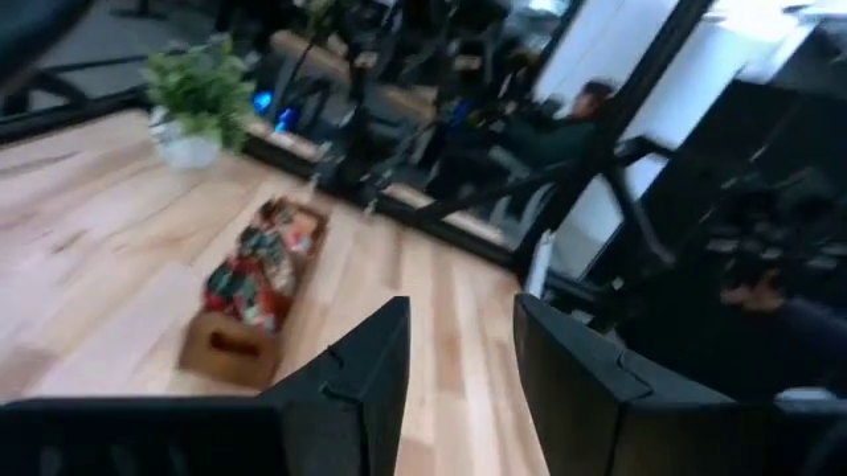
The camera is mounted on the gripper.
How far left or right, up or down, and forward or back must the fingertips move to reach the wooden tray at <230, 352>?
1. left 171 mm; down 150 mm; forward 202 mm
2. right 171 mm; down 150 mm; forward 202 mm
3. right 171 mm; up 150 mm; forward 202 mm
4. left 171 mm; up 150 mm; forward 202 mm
1. left 171 mm; down 150 mm; forward 202 mm
